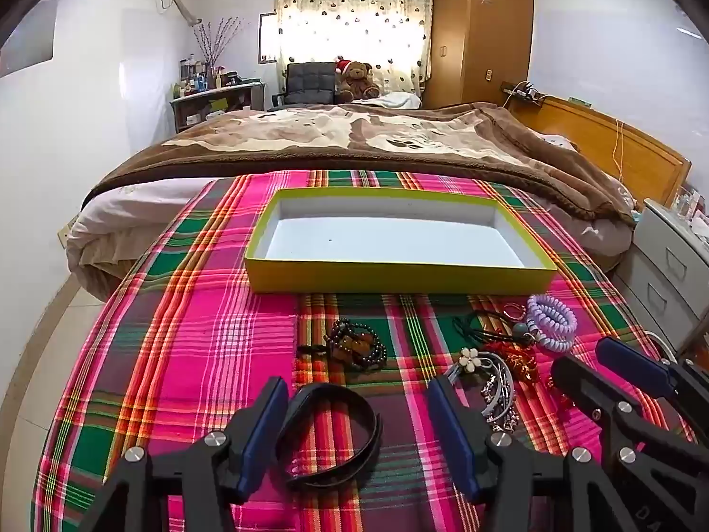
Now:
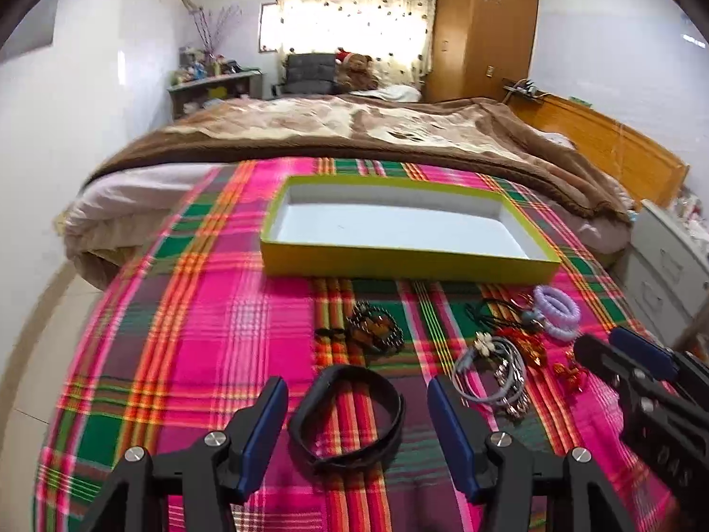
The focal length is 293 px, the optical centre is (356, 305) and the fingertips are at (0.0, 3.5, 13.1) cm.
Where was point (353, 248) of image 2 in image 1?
[339, 263]
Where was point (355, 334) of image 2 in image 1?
[334, 352]
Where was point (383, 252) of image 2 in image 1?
[371, 267]
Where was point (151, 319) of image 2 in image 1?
[143, 335]
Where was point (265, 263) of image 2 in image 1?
[251, 280]
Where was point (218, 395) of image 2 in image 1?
[202, 410]
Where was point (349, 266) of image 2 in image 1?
[335, 281]
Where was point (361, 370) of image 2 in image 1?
[339, 389]
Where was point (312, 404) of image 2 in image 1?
[288, 423]
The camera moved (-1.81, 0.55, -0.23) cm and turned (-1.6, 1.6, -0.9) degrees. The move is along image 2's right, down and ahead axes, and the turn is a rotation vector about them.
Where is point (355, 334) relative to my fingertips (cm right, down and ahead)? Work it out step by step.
In image 1: (334, 352)
Lens distortion: small
Corrected for the turn = (334, 352) rotated by (1.6, -1.6, 0.9) degrees = (325, 343)
Disparity in x = 325 - 355 = -30 px
Pixels from centre = 325 - 356 = -31 px
Depth = (focal length × move right - pixels from centre × move ahead) / disparity = (293 × (-1.81) - (-31) × (-0.23)) / (-30) = (-530.33 - 7.13) / (-30) = -537.46 / (-30) = 17.9 cm
Right of the camera = (x - centre x) × depth / focal length = (355 - 356) × 17.9 / 293 = -0.1 cm
Down from the camera = (y - centre y) × depth / focal length = (334 - 305) × 17.9 / 293 = 1.8 cm
Offset = (right, down, depth) - fingertips = (-0.1, 1.8, 17.9) - (0.0, 3.5, 13.1) = (-0.1, -1.7, 4.8) cm
Would closing now pinch that exact spot? no
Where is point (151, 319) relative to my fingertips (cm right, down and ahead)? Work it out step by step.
In image 1: (143, 335)
Lens distortion: too large to triangulate
Estimated depth ≈ 18.9 cm
Right of the camera ≈ -16.1 cm
Down from the camera ≈ 1.0 cm
Offset = (right, down, depth) - fingertips = (-16.1, 1.0, 18.9) - (0.0, 3.5, 13.1) = (-16.1, -2.5, 5.8) cm
Would closing now pinch that exact spot? no
